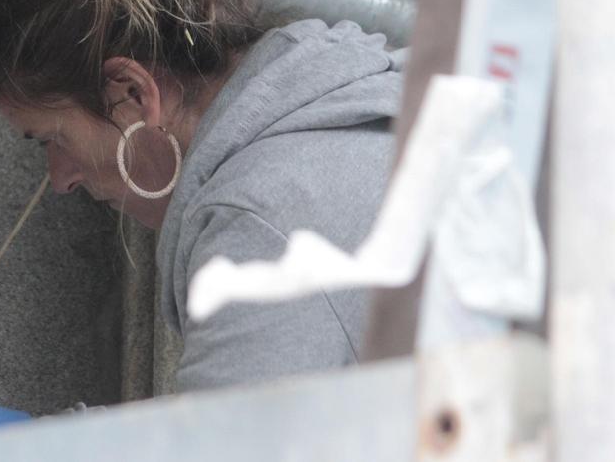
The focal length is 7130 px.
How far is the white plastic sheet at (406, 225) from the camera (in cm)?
299.9
